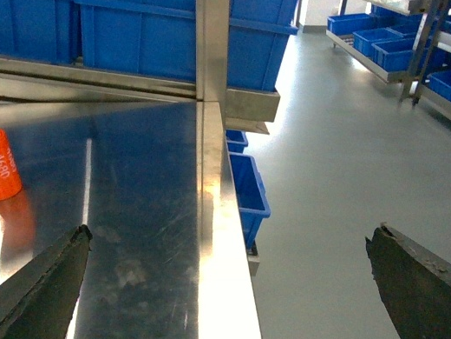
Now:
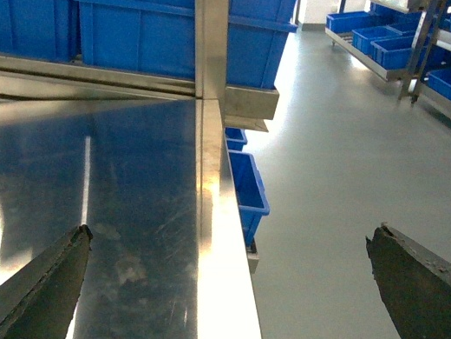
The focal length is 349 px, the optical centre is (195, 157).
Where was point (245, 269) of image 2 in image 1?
[245, 272]
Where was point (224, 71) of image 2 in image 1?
[224, 74]
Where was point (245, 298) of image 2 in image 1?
[245, 301]
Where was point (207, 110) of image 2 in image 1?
[208, 113]
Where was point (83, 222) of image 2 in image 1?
[83, 223]
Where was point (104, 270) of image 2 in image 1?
[104, 273]
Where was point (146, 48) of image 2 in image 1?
[147, 50]
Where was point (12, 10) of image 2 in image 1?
[14, 13]
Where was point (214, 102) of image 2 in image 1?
[215, 104]
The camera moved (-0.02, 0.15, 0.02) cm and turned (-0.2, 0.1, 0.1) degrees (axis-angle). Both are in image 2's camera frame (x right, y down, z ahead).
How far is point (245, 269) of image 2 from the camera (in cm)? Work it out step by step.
Match in image 1: (245, 272)
Lens distortion: small
Without the rotation = (245, 272) rotated by (0.2, -0.1, -0.1) degrees = (245, 271)
Shift in y = 271 - 269 = 2 px, too small to triangulate
Depth: about 35.5 cm
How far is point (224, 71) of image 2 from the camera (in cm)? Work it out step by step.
Match in image 1: (224, 74)
Lens distortion: small
Without the rotation = (224, 74) rotated by (0.2, -0.1, -0.1) degrees = (223, 73)
Shift in y = 73 - 71 = 2 px, too small to triangulate
Depth: about 71.9 cm
